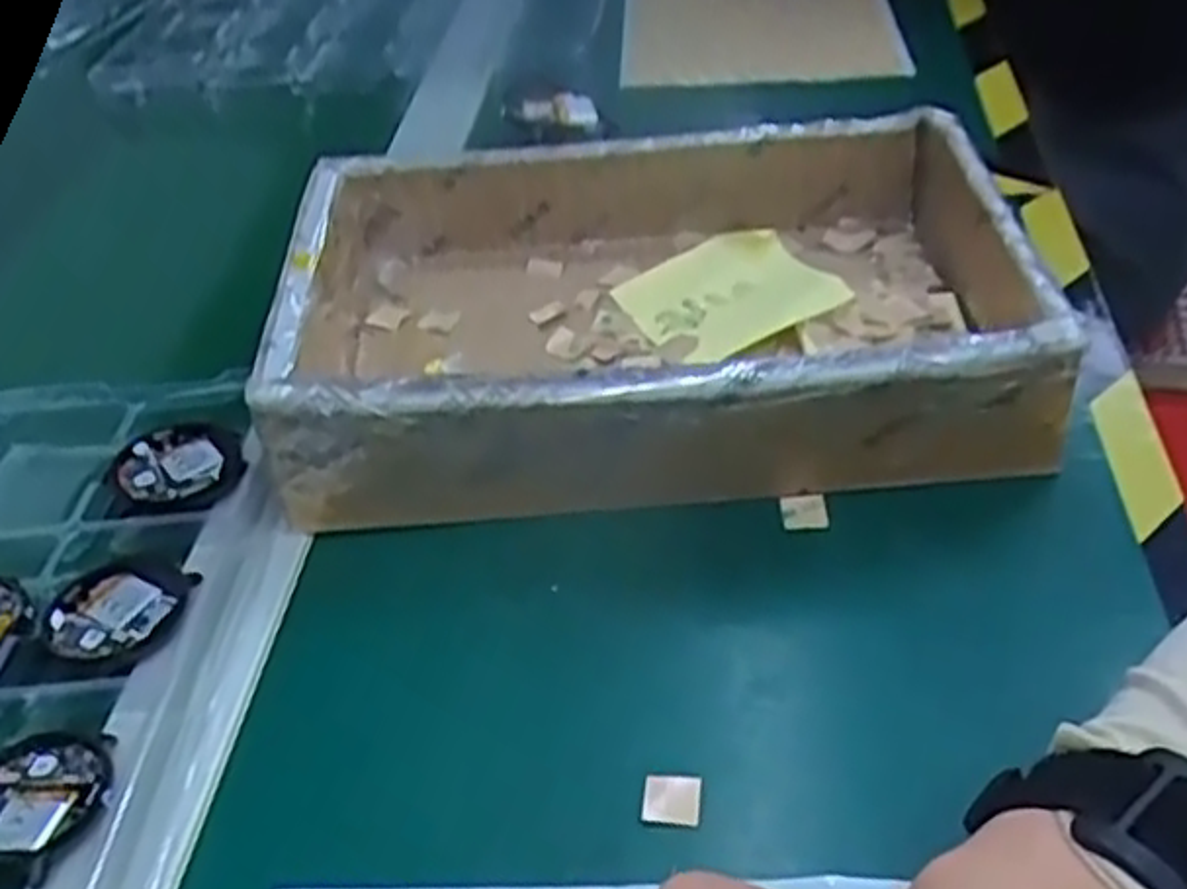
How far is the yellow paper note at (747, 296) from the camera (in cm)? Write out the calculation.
Edge pixels: (663, 353), (836, 274)
Real size ~ 7.6 cm
Apparent size = sqrt((836 - 663)**2 + (353 - 274)**2) = 190 px
Focal length ~ 1180 px
Distance = focal length * real size / apparent size = 1180 * 7.6 / 190 = 47.2 cm
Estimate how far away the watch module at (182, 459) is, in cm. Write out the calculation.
Edge pixels: (106, 479), (246, 465)
Real size ~ 5.1 cm
Apparent size = sqrt((246 - 106)**2 + (479 - 465)**2) = 141 px
Distance = focal length * real size / apparent size = 1180 * 5.1 / 141 = 42.7 cm
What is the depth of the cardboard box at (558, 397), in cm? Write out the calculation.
Edge pixels: (246, 387), (1075, 313)
Real size ~ 32.2 cm
Apparent size = sqrt((1075 - 246)**2 + (387 - 313)**2) = 832 px
Distance = focal length * real size / apparent size = 1180 * 32.2 / 832 = 45.7 cm
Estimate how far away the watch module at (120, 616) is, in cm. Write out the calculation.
Edge pixels: (49, 651), (199, 573)
Real size ~ 5.4 cm
Apparent size = sqrt((199 - 49)**2 + (651 - 573)**2) = 169 px
Distance = focal length * real size / apparent size = 1180 * 5.4 / 169 = 37.7 cm
